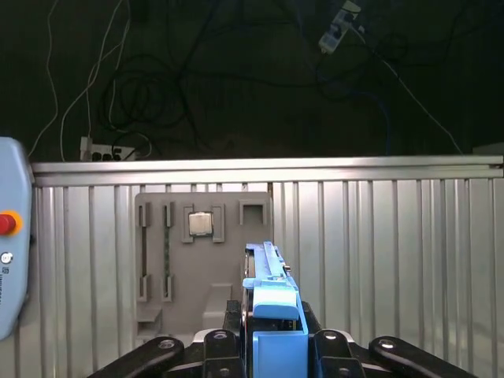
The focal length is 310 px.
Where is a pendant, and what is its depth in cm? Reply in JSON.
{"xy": [12, 245], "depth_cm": 44.1}
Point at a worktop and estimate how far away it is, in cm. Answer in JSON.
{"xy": [394, 252], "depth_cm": 49.0}
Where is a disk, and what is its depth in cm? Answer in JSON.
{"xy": [272, 295], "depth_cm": 13.3}
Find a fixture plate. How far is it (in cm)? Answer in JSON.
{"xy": [198, 261], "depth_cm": 47.3}
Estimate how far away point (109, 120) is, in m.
1.29
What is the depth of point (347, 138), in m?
1.32
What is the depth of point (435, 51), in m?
1.32
